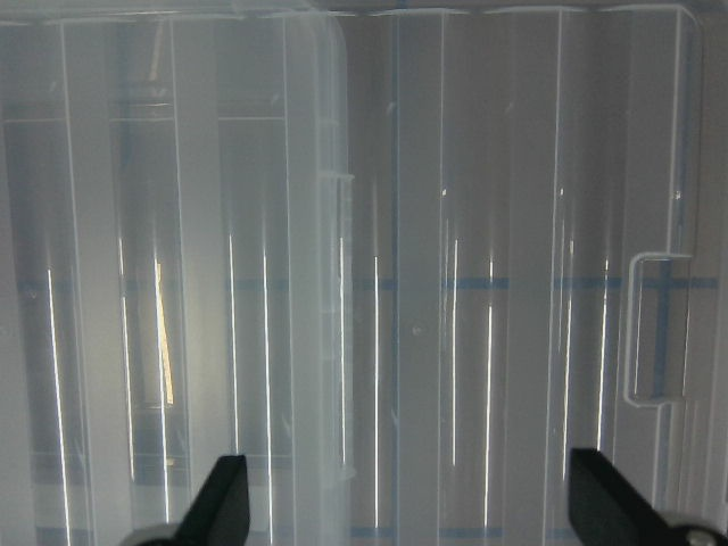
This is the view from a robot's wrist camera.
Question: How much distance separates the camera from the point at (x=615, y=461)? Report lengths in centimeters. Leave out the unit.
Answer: 48.9

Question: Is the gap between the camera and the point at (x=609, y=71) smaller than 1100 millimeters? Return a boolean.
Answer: True

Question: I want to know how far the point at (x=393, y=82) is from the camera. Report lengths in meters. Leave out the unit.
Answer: 0.455

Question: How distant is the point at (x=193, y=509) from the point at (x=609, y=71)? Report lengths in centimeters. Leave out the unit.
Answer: 47.3

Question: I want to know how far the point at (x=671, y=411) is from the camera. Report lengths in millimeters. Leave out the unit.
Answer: 483

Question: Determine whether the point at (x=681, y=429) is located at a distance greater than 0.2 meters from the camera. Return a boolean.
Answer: True

